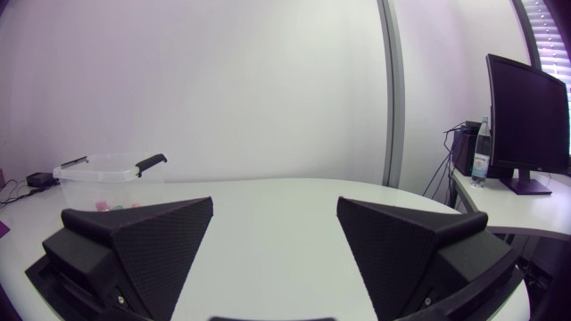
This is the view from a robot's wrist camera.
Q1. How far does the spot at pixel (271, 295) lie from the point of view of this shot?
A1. 24.5 cm

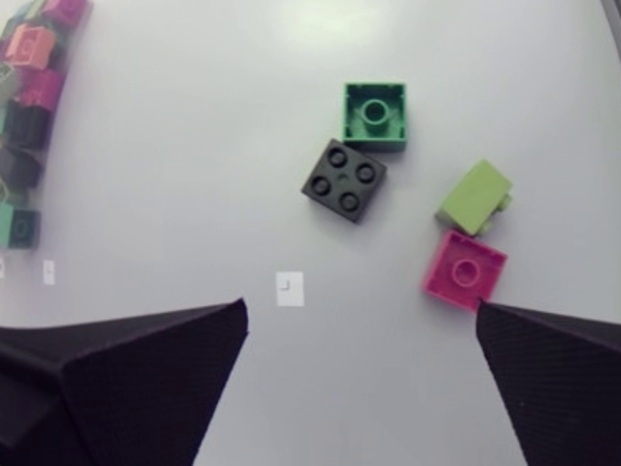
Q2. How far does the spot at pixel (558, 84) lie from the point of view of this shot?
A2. 17.7 cm

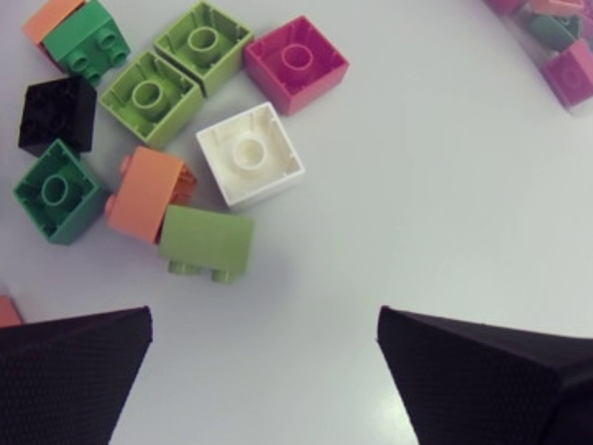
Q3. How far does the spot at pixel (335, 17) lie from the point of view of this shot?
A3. 17.3 cm

